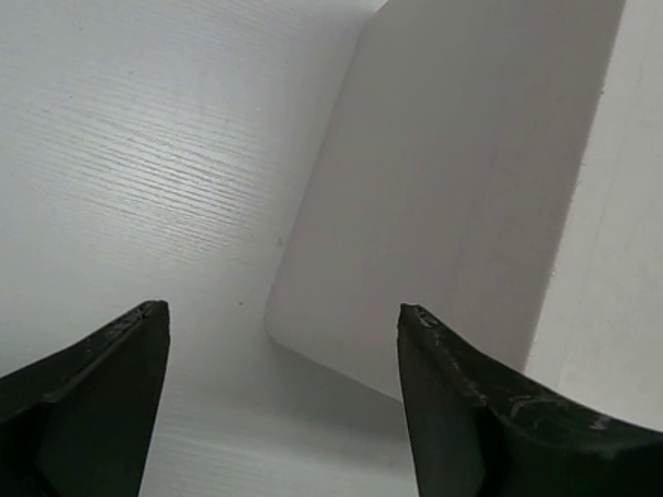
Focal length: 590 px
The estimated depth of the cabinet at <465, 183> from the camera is 23 centimetres.
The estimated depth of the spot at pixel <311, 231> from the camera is 39 centimetres.
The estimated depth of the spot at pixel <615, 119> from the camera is 18 centimetres.
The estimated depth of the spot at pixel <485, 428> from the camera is 8 centimetres.
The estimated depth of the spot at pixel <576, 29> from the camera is 20 centimetres.
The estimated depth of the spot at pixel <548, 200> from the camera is 18 centimetres.
